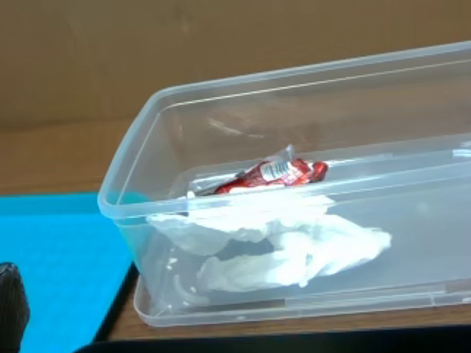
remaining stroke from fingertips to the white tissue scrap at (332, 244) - 17 centimetres
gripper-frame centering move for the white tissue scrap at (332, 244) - right by 5 centimetres, then down by 13 centimetres
